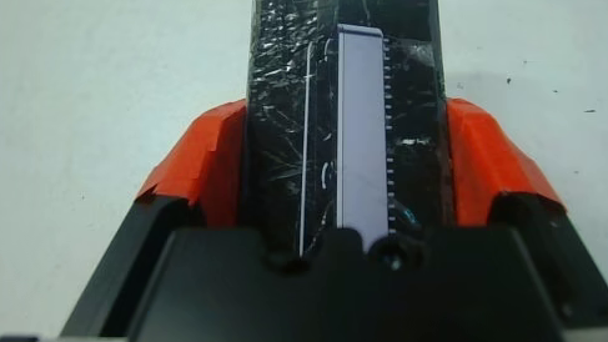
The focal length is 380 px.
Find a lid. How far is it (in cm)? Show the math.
Pixel: (343, 69)
Opposite edges: (247, 121), (446, 119)
Size in pixels = sqrt((446 - 247)**2 + (121 - 119)**2) = 199 px
Real size ~ 5.8 cm
Distance = focal length * real size / size in pixels = 380 * 5.8 / 199 = 11.1 cm
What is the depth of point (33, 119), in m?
0.161
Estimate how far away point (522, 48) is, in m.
0.165
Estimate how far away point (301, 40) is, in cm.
11.9
